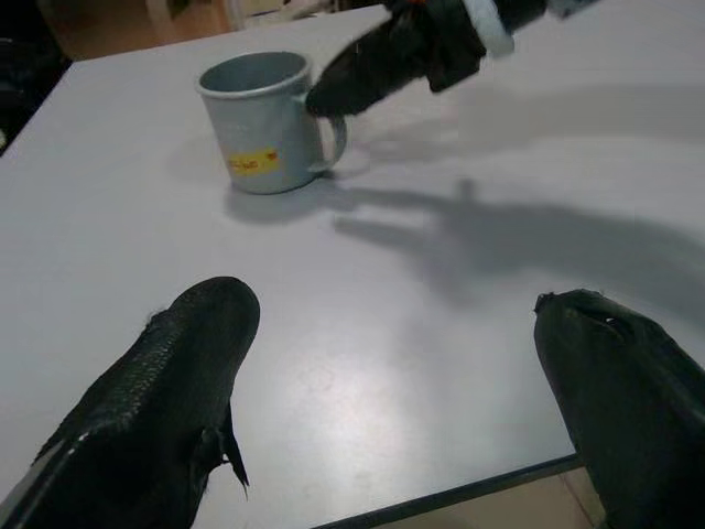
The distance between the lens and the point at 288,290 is 10.7 inches.
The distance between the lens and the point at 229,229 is 12.2 inches.
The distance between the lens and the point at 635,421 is 2.7 inches.
